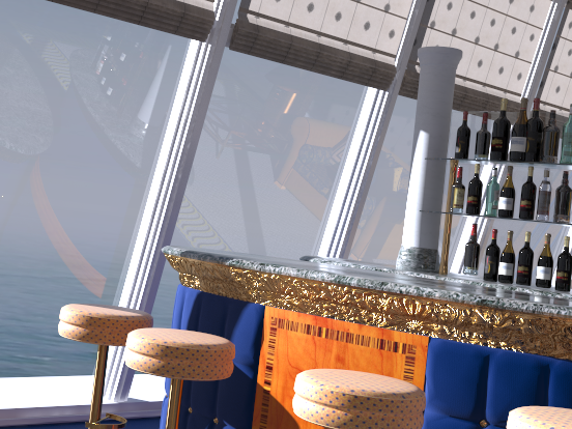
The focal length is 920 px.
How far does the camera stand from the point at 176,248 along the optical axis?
13.1ft

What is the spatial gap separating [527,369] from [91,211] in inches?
913

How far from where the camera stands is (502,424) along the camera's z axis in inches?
120

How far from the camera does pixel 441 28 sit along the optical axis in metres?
6.17

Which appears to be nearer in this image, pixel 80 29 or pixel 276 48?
pixel 276 48

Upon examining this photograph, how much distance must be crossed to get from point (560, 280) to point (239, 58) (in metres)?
23.8

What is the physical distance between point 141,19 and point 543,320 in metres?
2.61

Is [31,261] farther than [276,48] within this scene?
Yes

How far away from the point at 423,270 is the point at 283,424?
55.9 inches

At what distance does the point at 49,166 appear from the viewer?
24832 millimetres

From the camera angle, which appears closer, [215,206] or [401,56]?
[401,56]

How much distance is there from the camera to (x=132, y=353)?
3202 mm

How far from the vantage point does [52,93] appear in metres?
24.9

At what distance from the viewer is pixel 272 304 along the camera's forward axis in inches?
141

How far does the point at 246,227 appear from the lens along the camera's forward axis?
27.5 m

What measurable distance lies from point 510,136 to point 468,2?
6.84 ft

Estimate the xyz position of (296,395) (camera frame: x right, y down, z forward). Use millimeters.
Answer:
(31, 541, 2802)

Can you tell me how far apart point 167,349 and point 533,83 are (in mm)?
4717

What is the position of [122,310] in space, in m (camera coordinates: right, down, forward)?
(-0.68, 0.40, 3.83)

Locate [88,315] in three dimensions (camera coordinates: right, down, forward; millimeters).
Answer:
(-790, 404, 3656)

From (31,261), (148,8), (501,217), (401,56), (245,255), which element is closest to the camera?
(245,255)

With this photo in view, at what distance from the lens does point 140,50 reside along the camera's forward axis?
2595 centimetres

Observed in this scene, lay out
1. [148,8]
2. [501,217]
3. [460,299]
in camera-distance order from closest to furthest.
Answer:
[460,299]
[501,217]
[148,8]
